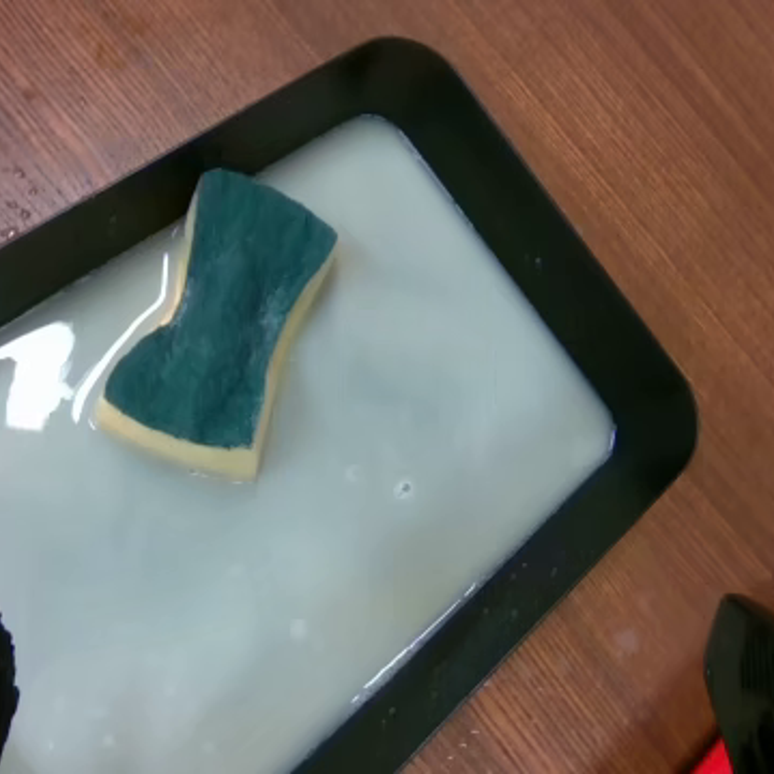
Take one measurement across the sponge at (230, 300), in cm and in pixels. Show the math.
Actual size ≈ 9.4 cm
Edges: (170, 458), (273, 189)
Size in the image = sqrt((273 - 170)^2 + (458 - 189)^2) = 288 px
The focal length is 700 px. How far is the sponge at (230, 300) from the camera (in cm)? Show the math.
Distance = focal length * actual size / size in the image = 700 * 9.4 / 288 = 22.8 cm
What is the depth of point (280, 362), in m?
0.243
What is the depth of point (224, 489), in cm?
23.6
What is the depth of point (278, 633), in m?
0.232
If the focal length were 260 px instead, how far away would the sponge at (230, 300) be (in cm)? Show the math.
Distance = focal length * actual size / size in the image = 260 * 9.4 / 288 = 8.5 cm
